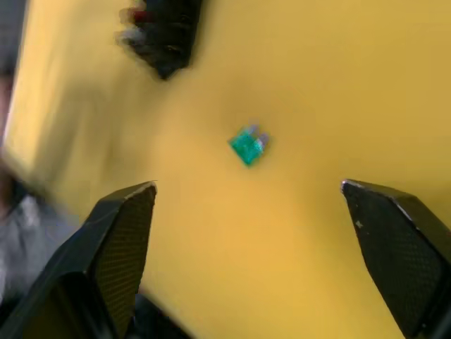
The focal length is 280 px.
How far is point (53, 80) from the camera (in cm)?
32.0
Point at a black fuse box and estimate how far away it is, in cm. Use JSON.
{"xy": [164, 34], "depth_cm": 16.8}
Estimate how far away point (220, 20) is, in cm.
15.3
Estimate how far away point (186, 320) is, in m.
0.140
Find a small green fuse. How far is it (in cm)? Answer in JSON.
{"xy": [247, 147], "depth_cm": 12.7}
